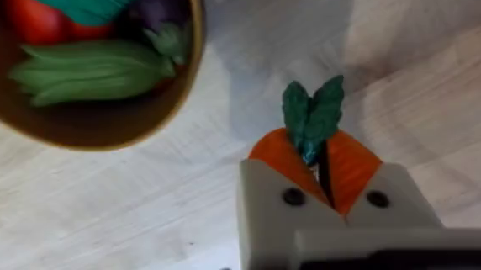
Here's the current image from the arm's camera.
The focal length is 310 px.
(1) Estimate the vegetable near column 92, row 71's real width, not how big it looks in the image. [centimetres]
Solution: Roughly 3.5 centimetres.
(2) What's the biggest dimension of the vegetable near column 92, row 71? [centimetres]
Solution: close to 9.2 centimetres
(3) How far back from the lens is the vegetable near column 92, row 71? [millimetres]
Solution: Estimated at 177 millimetres.
